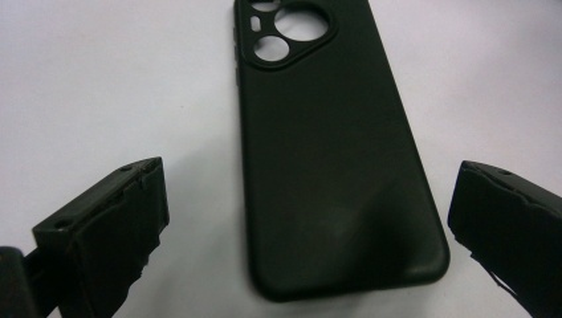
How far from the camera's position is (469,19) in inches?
6.68

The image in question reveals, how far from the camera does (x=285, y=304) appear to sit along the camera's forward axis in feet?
0.351

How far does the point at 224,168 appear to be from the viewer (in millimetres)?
128

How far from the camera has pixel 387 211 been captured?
0.370 ft

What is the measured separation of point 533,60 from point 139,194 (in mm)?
206

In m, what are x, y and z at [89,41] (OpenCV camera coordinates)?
(-0.104, -0.064, 0.155)

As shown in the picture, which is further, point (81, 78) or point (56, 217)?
point (81, 78)

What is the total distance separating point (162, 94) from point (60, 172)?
0.057 meters

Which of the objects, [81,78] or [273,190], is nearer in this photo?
[273,190]

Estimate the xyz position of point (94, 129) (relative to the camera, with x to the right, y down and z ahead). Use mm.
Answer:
(-87, -14, 134)

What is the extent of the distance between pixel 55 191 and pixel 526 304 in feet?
0.544

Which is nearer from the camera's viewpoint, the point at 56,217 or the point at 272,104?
the point at 56,217

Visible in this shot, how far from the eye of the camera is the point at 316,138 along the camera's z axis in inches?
4.89

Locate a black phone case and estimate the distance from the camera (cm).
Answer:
(330, 153), 12.2 cm

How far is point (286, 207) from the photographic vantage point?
11.2 centimetres

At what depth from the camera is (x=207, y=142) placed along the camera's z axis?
0.133 m

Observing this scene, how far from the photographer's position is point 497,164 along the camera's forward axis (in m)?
0.132
